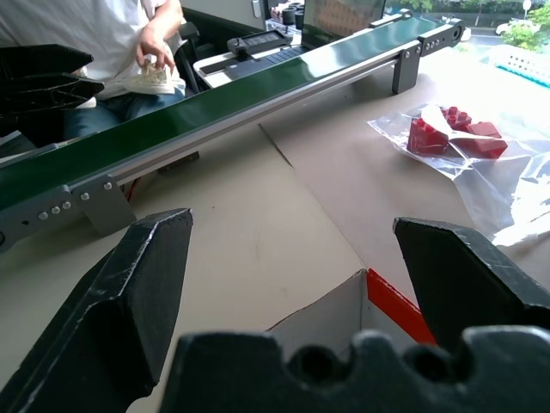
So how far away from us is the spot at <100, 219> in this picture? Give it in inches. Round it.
14in
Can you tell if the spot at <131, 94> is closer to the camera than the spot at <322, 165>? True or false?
false
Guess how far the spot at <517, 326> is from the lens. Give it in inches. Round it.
2in
